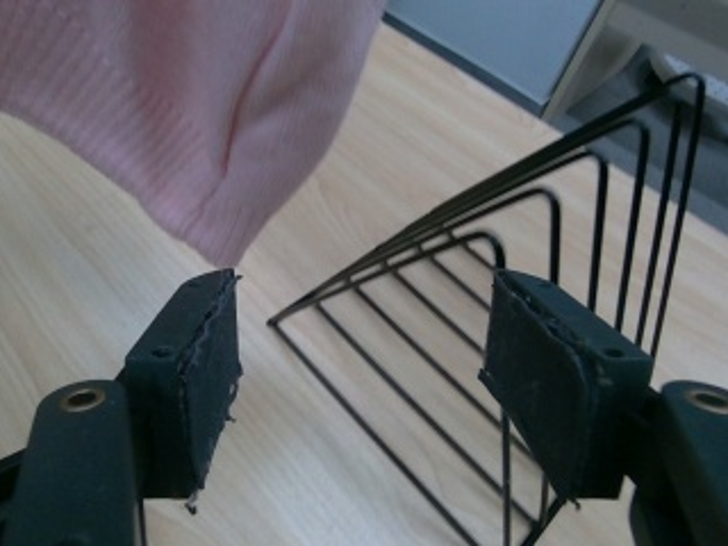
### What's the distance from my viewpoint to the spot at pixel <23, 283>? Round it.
I'd estimate 12 inches.

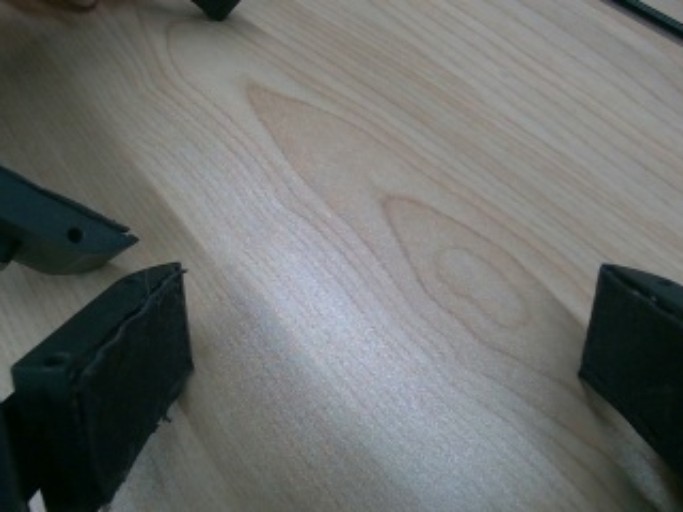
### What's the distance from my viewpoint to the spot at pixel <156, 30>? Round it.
I'd estimate 6 inches.

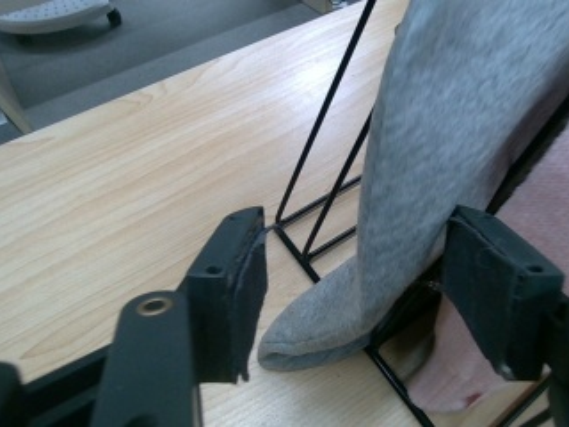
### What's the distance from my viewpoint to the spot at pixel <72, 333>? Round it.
I'd estimate 9 inches.

